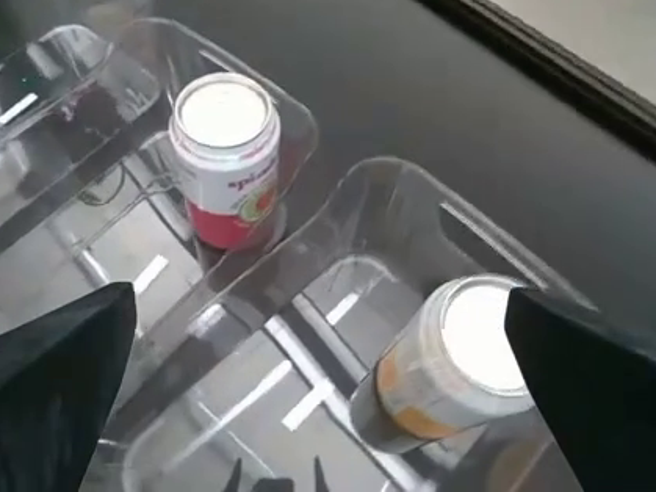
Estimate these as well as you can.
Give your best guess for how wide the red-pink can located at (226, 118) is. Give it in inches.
2.3

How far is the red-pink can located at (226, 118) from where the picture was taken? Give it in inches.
11.3

